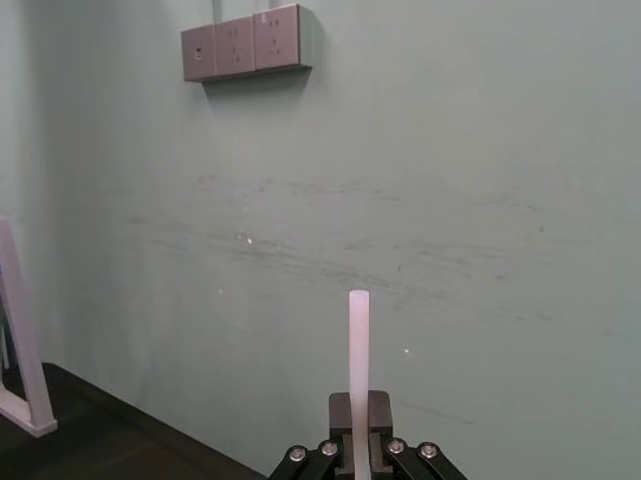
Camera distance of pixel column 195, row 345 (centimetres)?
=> 100.3
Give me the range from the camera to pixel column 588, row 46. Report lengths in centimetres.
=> 50.8
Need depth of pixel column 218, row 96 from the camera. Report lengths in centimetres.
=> 84.7
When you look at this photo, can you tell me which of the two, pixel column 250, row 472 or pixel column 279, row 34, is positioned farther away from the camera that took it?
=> pixel column 279, row 34
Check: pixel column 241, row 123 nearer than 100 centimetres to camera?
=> yes
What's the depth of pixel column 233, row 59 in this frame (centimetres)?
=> 76.5
